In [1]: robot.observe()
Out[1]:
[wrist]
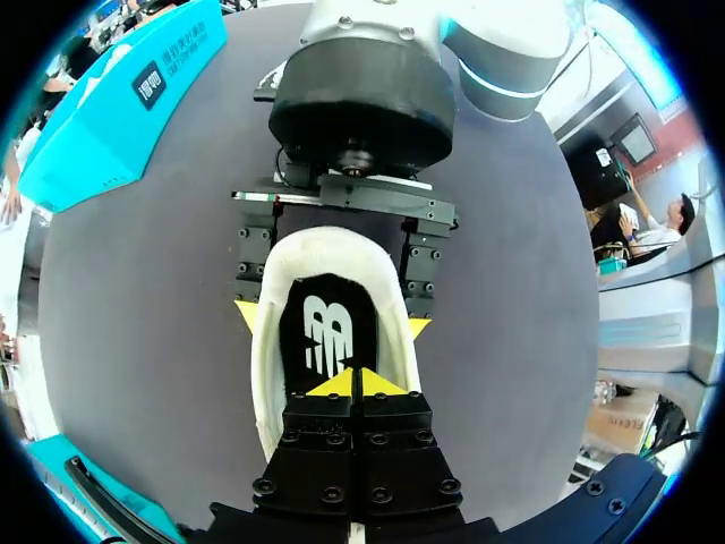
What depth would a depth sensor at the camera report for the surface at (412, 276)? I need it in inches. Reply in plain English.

From where the picture was taken, the surface at (412, 276) is about 5.5 inches away.

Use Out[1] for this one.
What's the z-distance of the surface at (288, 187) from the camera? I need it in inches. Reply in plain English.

The distance from the camera to the surface at (288, 187) comes out to 5.0 inches.

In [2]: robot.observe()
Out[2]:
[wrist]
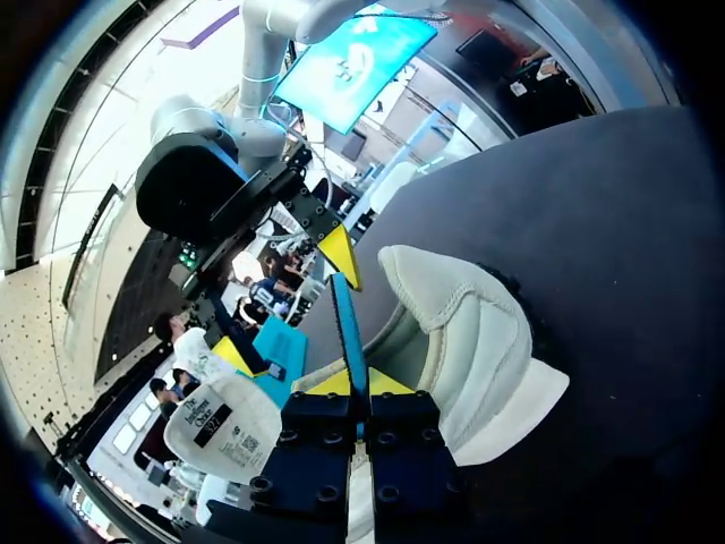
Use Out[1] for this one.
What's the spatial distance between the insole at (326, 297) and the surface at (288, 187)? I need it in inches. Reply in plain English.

Going straight from the insole at (326, 297) to the surface at (288, 187) covers 2.7 inches.

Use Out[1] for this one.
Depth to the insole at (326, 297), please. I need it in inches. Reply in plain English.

The distance from the camera to the insole at (326, 297) is 5.6 inches.

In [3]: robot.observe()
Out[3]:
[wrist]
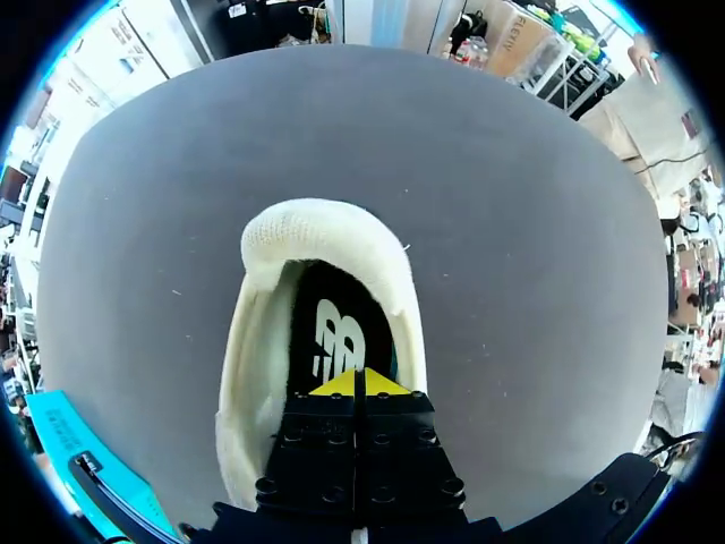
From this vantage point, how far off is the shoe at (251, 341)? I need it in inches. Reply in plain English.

The shoe at (251, 341) sits 3.4 inches from the camera.

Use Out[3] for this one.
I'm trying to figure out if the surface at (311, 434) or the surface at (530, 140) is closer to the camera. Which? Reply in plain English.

Comparing the surface at (311, 434) and the surface at (530, 140), the smaller distance from the camera belongs to the surface at (311, 434).

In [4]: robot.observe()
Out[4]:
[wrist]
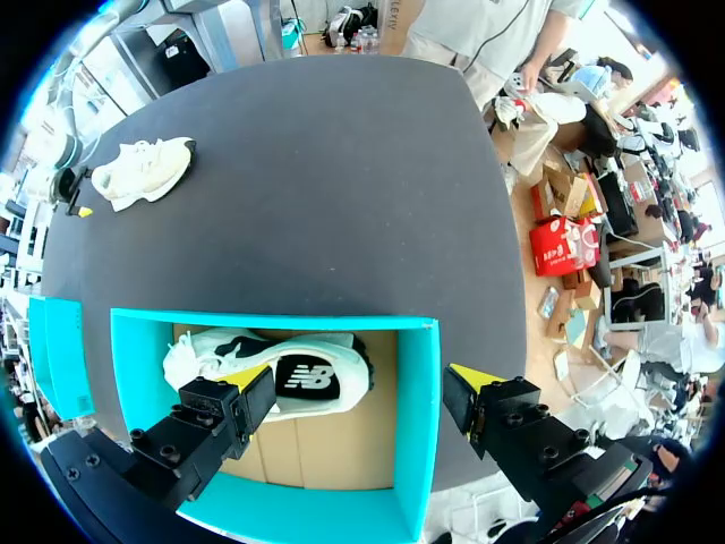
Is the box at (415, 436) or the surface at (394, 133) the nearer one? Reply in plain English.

For the box at (415, 436) versus the surface at (394, 133), closer to the camera is the box at (415, 436).

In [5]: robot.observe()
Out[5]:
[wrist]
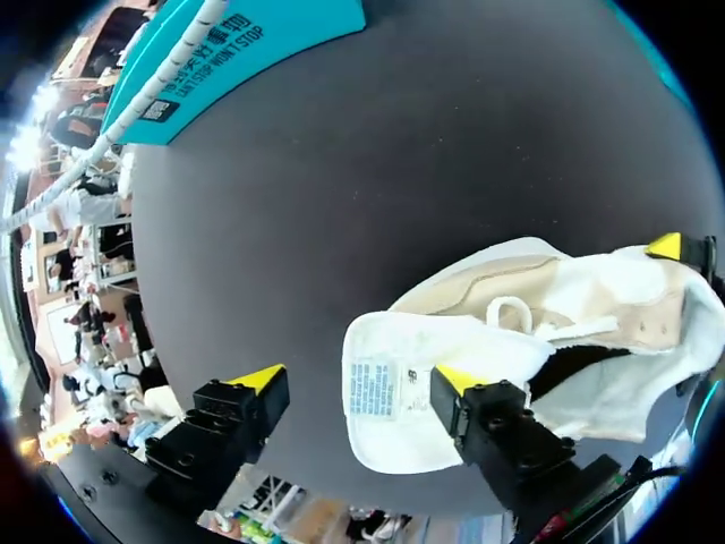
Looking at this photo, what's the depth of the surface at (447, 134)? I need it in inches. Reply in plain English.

Seen from the camera, the surface at (447, 134) lies at a depth of 5.5 inches.

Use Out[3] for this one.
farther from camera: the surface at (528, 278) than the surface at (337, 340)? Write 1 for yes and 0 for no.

1

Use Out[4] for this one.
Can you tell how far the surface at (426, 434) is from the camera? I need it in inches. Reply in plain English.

The depth of the surface at (426, 434) is 7.3 inches.

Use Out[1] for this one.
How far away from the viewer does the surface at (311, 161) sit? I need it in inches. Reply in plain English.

The range from the camera to the surface at (311, 161) is 4.5 inches.

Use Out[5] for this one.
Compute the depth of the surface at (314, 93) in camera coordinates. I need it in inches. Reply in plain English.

The camera sees the surface at (314, 93) at a depth of 6.5 inches.

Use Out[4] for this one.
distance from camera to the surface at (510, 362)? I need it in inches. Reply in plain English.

As far as I can tell, the surface at (510, 362) is 13.0 inches from the camera.

